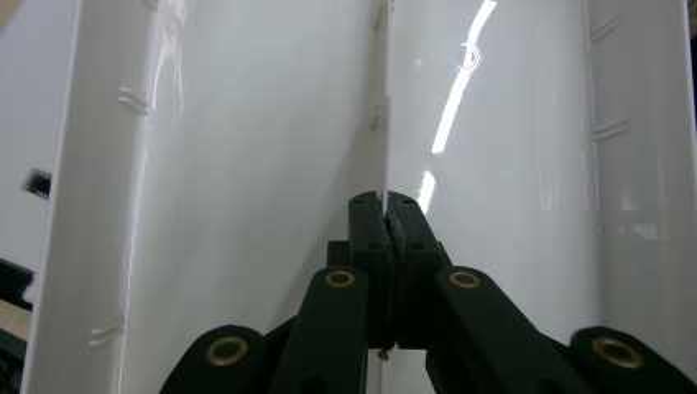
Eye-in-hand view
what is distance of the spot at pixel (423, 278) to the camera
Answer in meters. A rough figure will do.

0.08 meters

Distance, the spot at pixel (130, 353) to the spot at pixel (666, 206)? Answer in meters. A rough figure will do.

0.25 meters

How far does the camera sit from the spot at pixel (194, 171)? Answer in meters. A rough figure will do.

0.17 meters

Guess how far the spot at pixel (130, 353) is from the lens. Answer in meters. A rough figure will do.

0.16 meters

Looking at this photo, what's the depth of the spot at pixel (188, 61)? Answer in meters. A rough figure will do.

0.18 meters

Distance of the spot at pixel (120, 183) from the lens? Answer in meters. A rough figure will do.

0.16 meters

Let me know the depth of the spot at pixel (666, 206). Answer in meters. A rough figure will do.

0.16 meters

